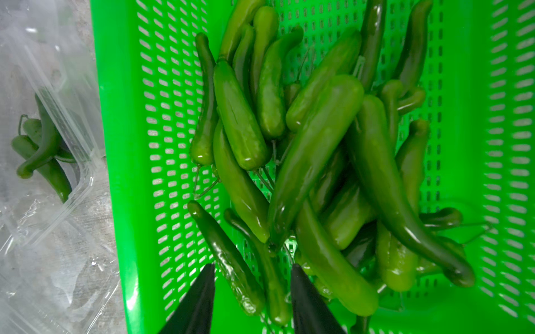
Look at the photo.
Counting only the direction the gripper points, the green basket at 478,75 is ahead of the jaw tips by 8.5 cm.
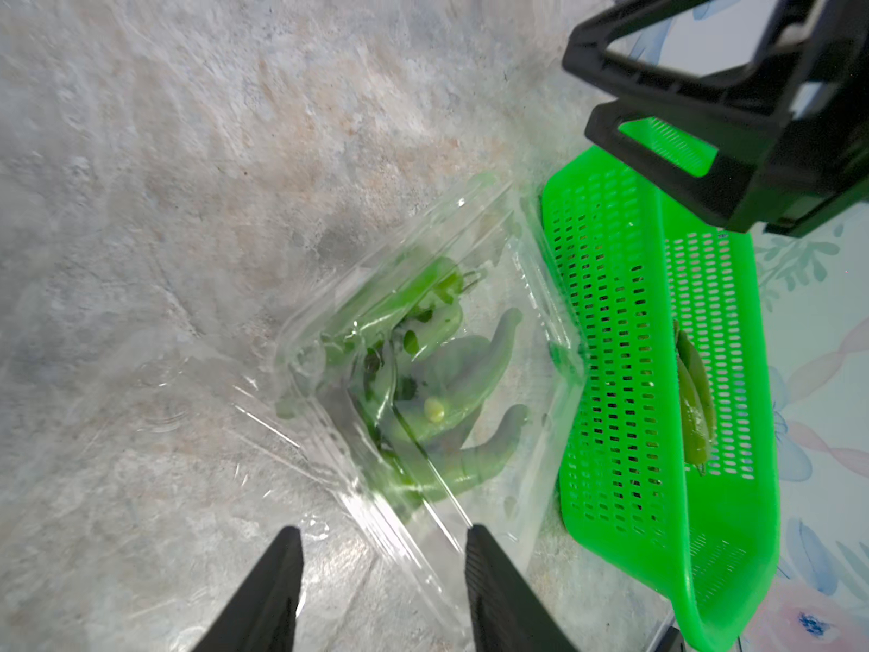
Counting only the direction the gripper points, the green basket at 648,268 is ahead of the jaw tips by 16.5 cm.
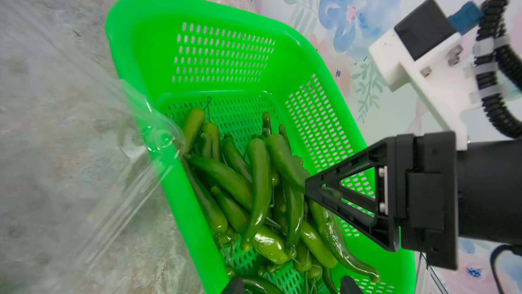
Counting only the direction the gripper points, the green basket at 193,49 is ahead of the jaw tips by 20.2 cm.
